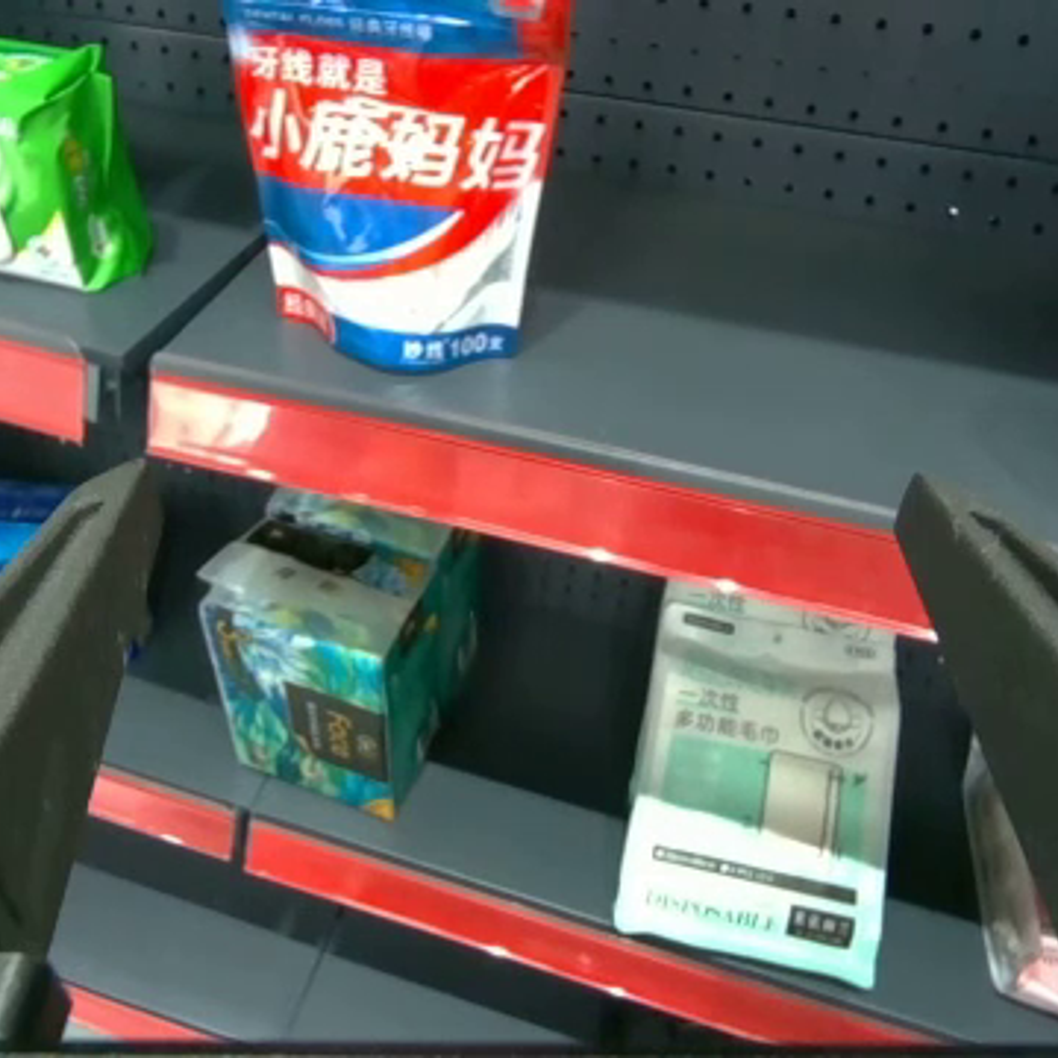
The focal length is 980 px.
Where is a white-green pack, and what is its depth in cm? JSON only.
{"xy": [759, 780], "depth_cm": 65.0}
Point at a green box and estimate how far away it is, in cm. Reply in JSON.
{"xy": [333, 648], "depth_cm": 57.7}
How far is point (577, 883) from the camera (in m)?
0.660
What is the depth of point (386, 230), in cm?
41.2
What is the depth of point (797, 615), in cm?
72.9
